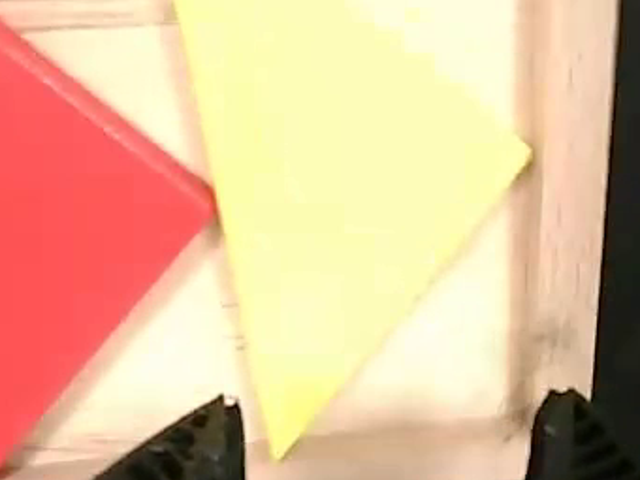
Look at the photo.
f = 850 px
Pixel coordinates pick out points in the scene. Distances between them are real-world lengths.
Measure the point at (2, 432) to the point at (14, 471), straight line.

about 1.1 centimetres

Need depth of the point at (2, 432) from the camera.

about 15.2 centimetres

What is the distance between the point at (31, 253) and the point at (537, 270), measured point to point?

about 8.8 centimetres

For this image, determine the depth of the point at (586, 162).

about 14.7 centimetres

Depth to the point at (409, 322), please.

about 15.6 centimetres

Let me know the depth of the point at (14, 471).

about 15.8 centimetres

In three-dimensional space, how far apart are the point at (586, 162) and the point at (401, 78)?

about 3.5 centimetres

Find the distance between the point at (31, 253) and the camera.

about 14.2 centimetres

